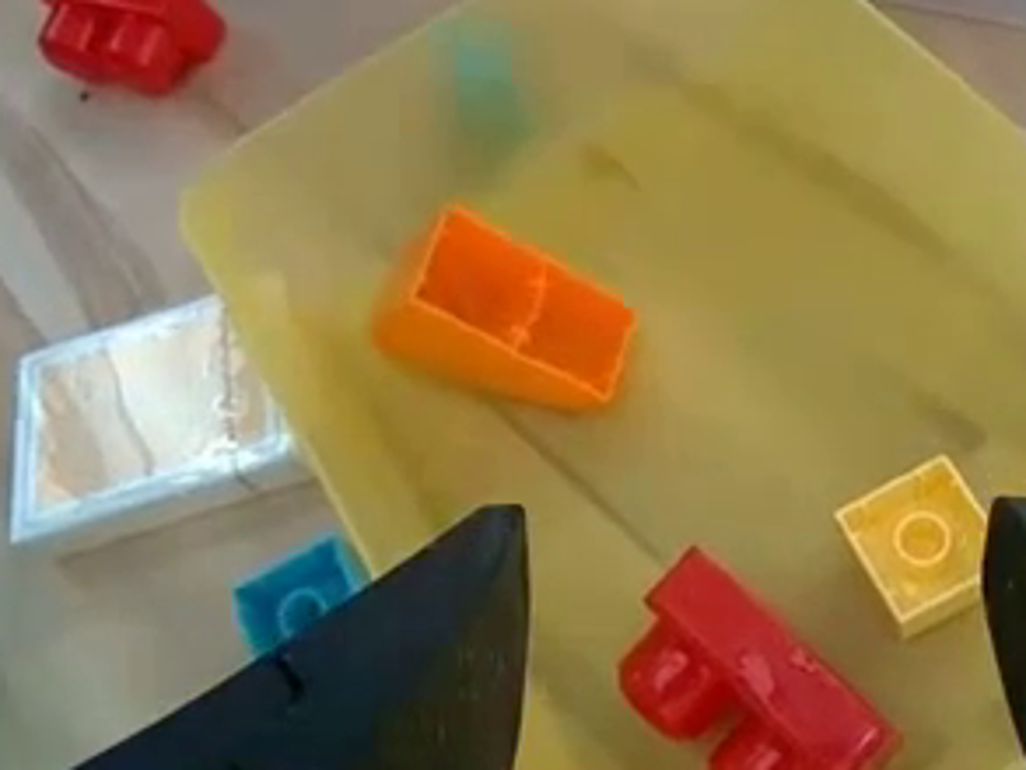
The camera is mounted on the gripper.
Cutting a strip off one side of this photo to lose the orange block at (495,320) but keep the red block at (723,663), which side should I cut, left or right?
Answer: left
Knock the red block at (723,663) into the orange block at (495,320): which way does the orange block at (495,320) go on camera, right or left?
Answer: left
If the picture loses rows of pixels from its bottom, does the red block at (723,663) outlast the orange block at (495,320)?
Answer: no
